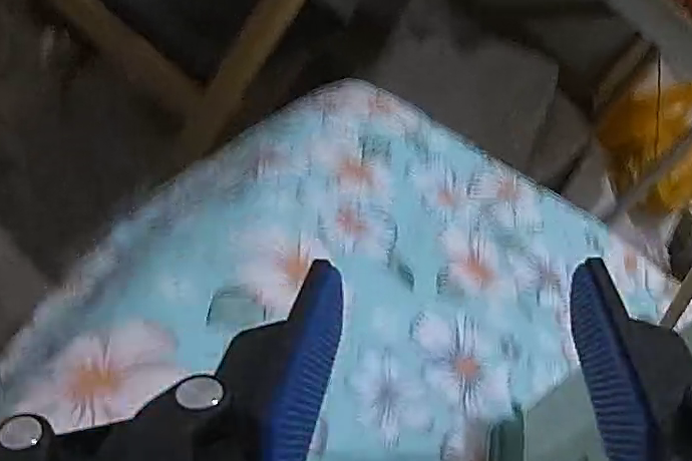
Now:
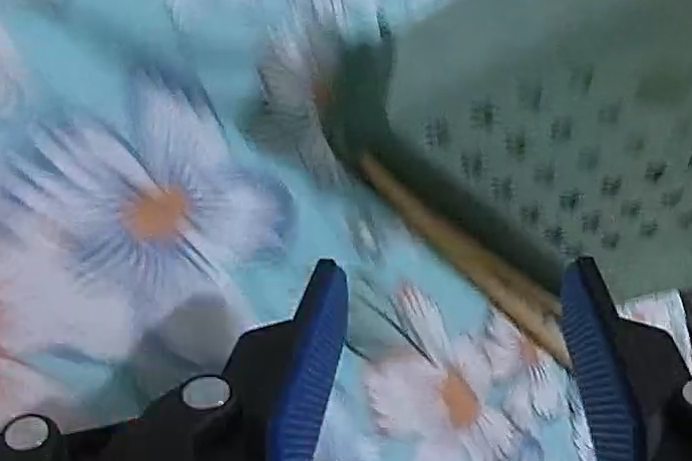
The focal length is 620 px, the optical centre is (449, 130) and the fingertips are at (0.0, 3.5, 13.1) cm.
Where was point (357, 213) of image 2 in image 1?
out of view
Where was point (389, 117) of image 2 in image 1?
out of view
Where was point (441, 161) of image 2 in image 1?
out of view
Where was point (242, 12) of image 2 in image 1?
[426, 430]
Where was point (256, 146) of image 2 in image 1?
out of view
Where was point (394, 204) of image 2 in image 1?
out of view
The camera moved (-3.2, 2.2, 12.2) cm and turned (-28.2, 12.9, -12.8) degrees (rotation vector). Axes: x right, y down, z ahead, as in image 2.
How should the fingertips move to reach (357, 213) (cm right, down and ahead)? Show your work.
Same point in image 1: out of view, so can't triangulate
Depth ≈ 18.2 cm
Right of the camera = (x - centre x) · depth / focal length = (357 - 449) · 18.2 / 620 = -2.7 cm
Down from the camera = (y - centre y) · depth / focal length = (213 - 130) · 18.2 / 620 = 2.4 cm
Offset = (right, down, depth) - fingertips = (-2.7, 2.4, 18.2) - (0.0, 3.5, 13.1) = (-2.7, -1.1, 5.1) cm
Between the fingers? no
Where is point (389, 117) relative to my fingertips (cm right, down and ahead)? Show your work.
Same point in image 1: out of view, so can't triangulate
Depth ≈ 18.6 cm
Right of the camera = (x - centre x) · depth / focal length = (389 - 449) · 18.6 / 620 = -1.8 cm
Down from the camera = (y - centre y) · depth / focal length = (117 - 130) · 18.6 / 620 = -0.4 cm
Offset = (right, down, depth) - fingertips = (-1.8, -0.4, 18.6) - (0.0, 3.5, 13.1) = (-1.8, -3.9, 5.5) cm
Between the fingers? no
